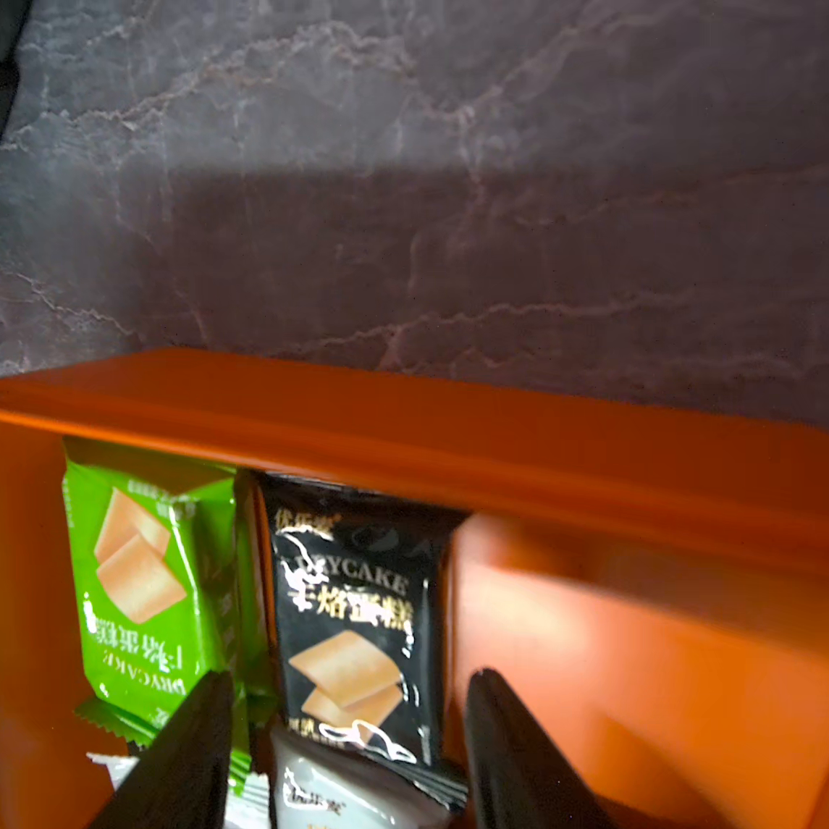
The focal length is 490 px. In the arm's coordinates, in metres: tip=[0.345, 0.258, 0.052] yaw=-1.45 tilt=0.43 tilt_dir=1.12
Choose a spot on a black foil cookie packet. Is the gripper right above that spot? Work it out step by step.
Black foil cookie packet: at (353, 595)
Spot straight below the gripper: (378, 639)
Error right in the picture ~ -0.006 m
Error up in the picture ~ 0.010 m
Picture right, in the arm's axes = (cos(yaw), sin(yaw)) = (cos(-1.45), sin(-1.45)) = (0.121, -0.993)
Picture up, in the arm's axes = (-sin(yaw), cos(yaw)) = (0.993, 0.121)
Move = error right * picture right + error up * picture up = -0.006 * (0.121, -0.993) + 0.010 * (0.993, 0.121) = (0.009, 0.007) m
New position = tip + move = (0.345, 0.258) + (0.009, 0.007) = (0.354, 0.265) m
Distance to move = sqrt(0.009**2 + 0.007**2) = 0.011 m
Lined up (within 0.02 m)? 0.011 < 0.02, so yes
